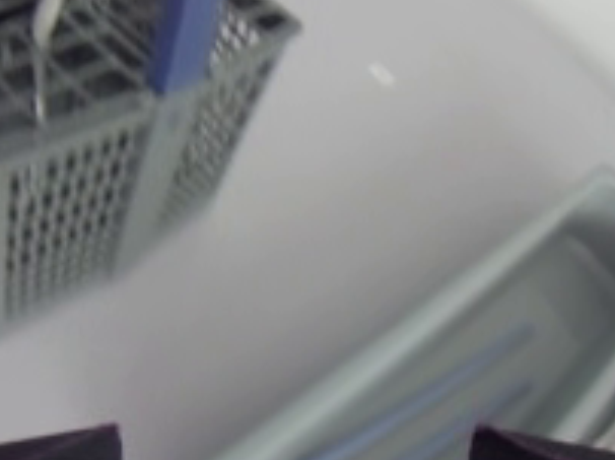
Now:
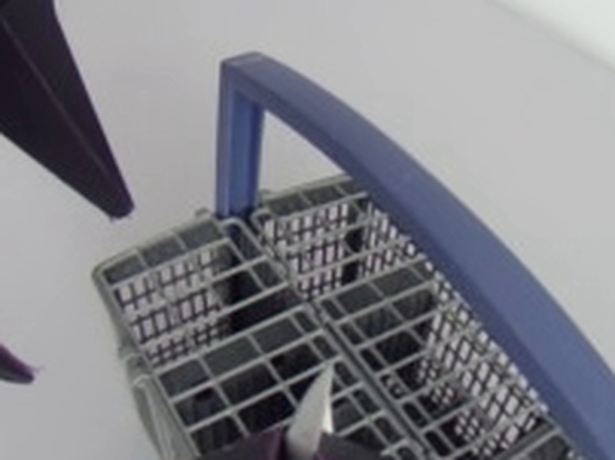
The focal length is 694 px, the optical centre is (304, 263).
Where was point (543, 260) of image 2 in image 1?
out of view
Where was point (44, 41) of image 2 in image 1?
out of view
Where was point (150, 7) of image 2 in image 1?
out of view
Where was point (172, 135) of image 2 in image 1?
out of view
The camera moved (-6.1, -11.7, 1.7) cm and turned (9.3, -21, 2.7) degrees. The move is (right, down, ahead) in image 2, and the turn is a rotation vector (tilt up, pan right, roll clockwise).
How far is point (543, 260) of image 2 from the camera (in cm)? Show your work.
Match in image 1: out of view, so can't triangulate
Depth by eye ≈ 48.3 cm
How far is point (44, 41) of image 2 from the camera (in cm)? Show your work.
Match in image 1: out of view, so can't triangulate
Depth by eye ≈ 18.4 cm
